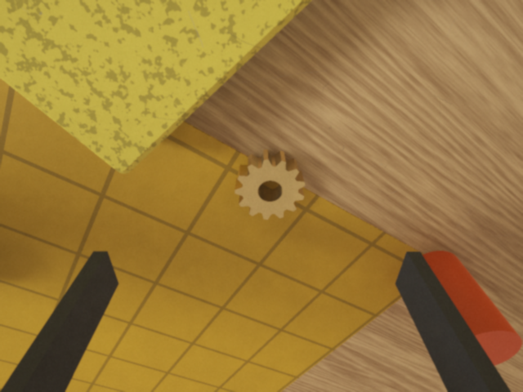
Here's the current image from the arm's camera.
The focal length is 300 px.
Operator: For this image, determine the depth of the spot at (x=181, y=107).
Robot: 10.3cm
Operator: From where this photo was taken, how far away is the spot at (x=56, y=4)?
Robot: 8.7cm
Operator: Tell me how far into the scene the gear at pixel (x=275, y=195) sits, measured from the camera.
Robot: 15.7cm
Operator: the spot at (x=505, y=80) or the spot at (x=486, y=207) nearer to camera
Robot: the spot at (x=505, y=80)
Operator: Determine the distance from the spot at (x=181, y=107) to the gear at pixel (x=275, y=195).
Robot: 7.0cm
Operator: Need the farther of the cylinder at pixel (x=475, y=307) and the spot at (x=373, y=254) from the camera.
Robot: the spot at (x=373, y=254)
